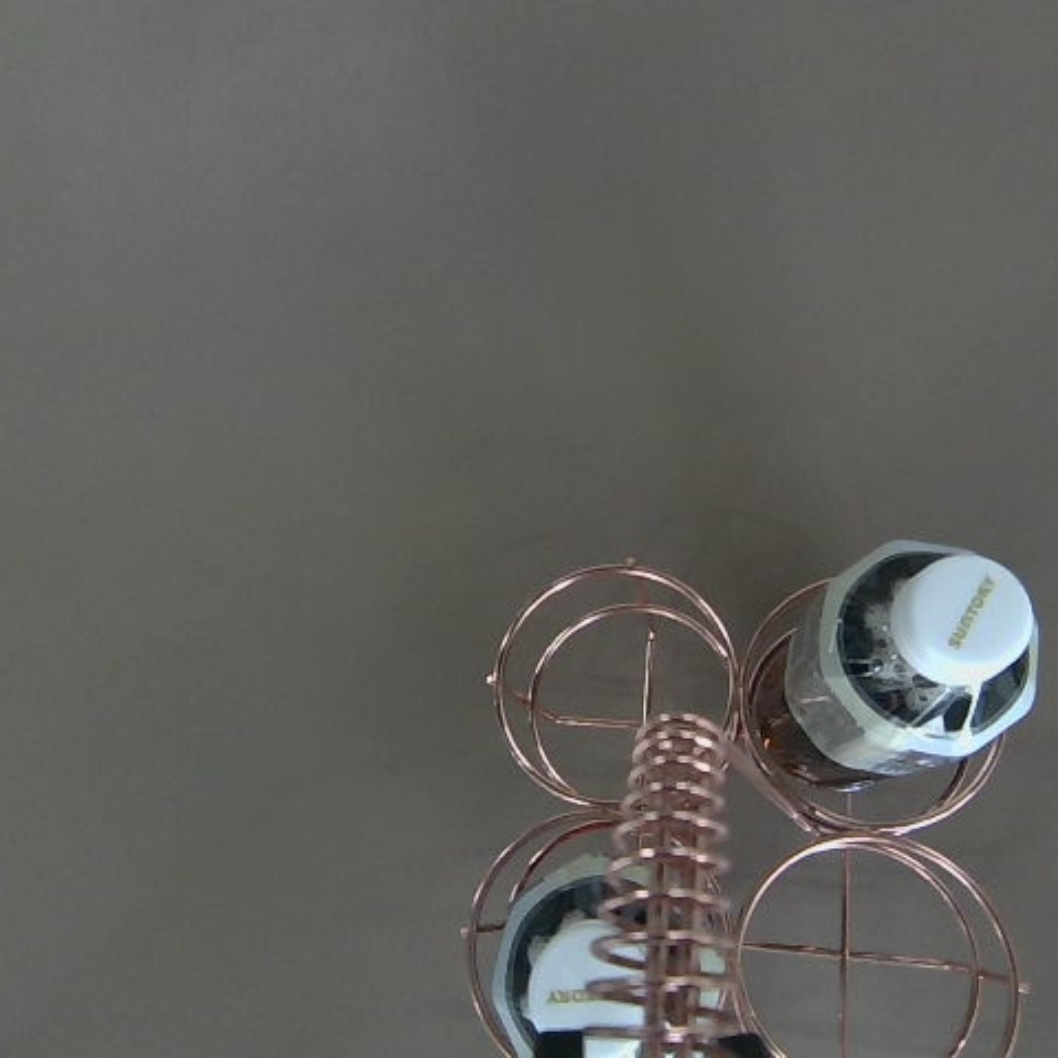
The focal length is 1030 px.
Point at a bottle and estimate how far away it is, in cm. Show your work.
Location: (913, 655)
Endpoints: (883, 546), (935, 765)
Size in pixels = sqrt((935 - 883)^2 + (765 - 546)^2) = 225 px
True size: about 6.9 cm
Depth = focal length * true size / size in pixels = 1030 * 6.9 / 225 = 31.6 cm
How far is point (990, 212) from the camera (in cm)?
46.9
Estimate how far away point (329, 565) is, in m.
0.527
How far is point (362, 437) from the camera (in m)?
0.528
